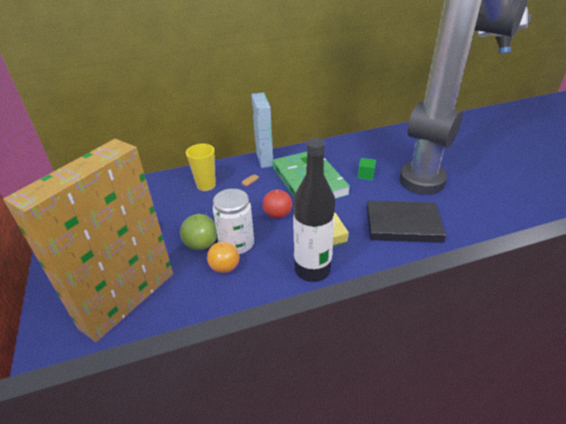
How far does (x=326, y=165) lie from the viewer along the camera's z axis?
112.9cm

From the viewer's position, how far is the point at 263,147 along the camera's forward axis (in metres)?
1.14

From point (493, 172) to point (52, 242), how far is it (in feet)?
3.44

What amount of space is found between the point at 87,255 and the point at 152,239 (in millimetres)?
135

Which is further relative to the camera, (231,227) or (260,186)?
(260,186)

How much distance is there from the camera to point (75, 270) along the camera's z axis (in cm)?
66.2

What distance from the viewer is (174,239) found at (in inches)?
37.71

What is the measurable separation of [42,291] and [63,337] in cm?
13.9

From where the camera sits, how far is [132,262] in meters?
0.76

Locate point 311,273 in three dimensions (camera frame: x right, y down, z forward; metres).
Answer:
(0.057, 0.122, 0.833)

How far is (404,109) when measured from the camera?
1596 millimetres

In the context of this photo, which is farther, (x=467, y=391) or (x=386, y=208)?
(x=386, y=208)

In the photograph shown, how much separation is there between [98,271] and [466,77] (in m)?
1.48

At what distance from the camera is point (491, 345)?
572 mm

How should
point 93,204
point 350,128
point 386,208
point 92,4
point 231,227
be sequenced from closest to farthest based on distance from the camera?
point 93,204
point 231,227
point 386,208
point 92,4
point 350,128

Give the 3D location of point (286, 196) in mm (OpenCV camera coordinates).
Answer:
(9, -36, 979)

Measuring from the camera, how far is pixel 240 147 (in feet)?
4.81
